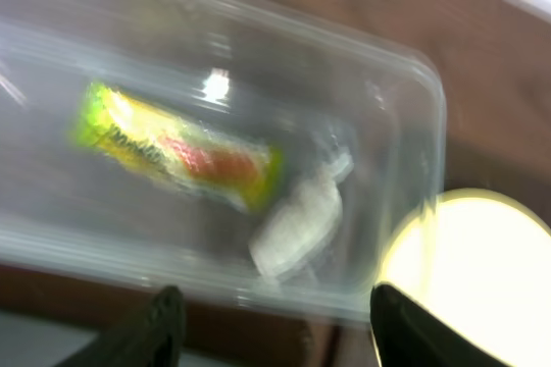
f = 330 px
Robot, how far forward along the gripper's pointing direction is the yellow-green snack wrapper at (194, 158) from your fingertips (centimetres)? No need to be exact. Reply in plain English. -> About 15 cm, forward only.
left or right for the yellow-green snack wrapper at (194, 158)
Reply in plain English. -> Left, that's it.
